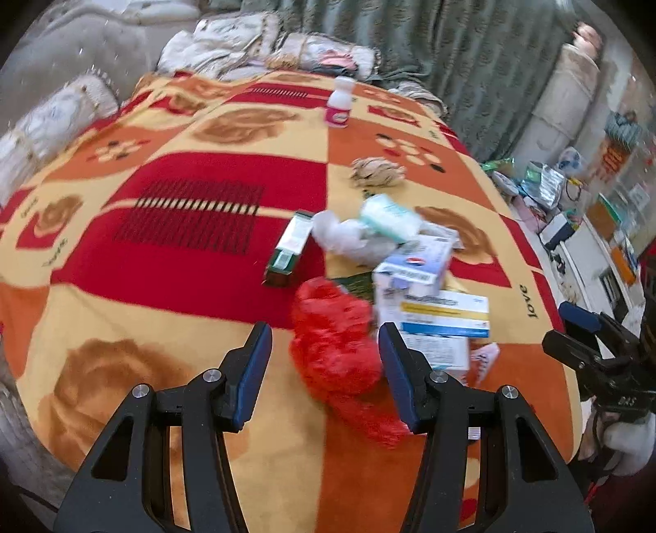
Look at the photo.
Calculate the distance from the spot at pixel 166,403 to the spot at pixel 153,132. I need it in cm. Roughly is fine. 64 centimeters
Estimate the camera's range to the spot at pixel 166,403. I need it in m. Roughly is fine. The camera is 0.06 meters from the spot at pixel 166,403.
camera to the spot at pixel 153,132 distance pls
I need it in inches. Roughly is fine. It's 17 inches away.
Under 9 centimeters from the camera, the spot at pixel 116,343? No
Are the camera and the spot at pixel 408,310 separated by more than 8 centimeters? Yes
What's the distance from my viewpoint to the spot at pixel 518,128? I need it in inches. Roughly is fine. Its depth is about 62 inches.
